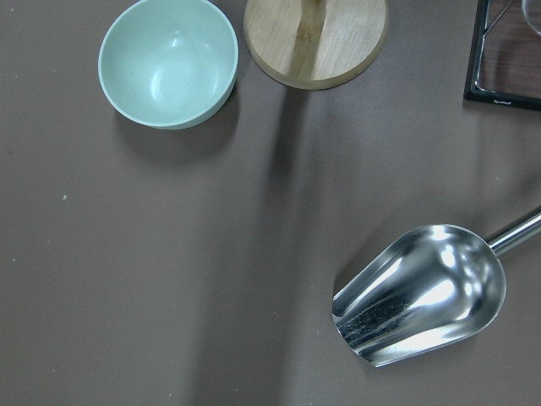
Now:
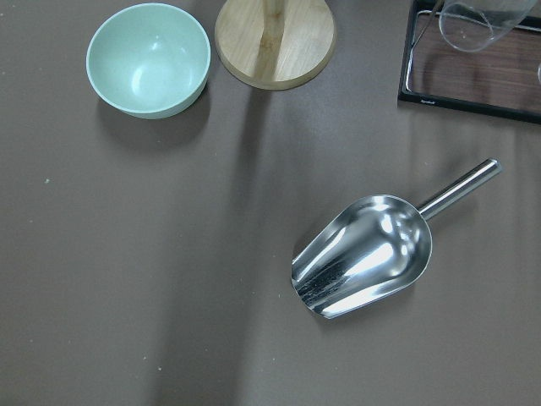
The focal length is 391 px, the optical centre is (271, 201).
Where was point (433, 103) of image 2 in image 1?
[508, 104]
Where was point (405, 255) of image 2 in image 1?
[470, 295]
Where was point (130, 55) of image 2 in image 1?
[149, 53]
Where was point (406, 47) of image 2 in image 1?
[475, 33]
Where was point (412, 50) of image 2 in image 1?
[483, 37]
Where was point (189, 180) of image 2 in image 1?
[217, 197]
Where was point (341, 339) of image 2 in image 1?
[389, 385]
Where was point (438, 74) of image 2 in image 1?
[515, 66]
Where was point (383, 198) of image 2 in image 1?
[444, 227]
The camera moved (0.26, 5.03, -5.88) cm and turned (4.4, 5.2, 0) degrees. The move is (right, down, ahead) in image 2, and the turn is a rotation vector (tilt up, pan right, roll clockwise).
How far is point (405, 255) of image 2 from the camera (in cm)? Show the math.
In image 1: (470, 295)
Lens distortion: small
Corrected for the turn = (470, 295) rotated by (-4.4, -5.2, 0) degrees = (431, 323)
Disparity in y = 323 - 255 = 68 px
Pixels from centre = 323 - 201 = 122 px
Depth = (focal length · move down - pixels from centre · move ahead) / disparity = (391 · 5.03 - 122 · (-5.88)) / 68 = (1966.73 - (-717.36)) / 68 = 2684.09 / 68 = 39.5 cm
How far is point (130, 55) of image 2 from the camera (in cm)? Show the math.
In image 1: (149, 53)
Lens distortion: small
Corrected for the turn = (149, 53) rotated by (-4.4, -5.2, 0) degrees = (113, 82)
Disparity in y = 82 - 55 = 27 px
Pixels from centre = 82 - 201 = -119 px
Depth = (focal length · move down - pixels from centre · move ahead) / disparity = (391 · 5.03 - (-119) · (-5.88)) / 27 = (1966.73 - 699.72) / 27 = 1267.01 / 27 = 46.9 cm
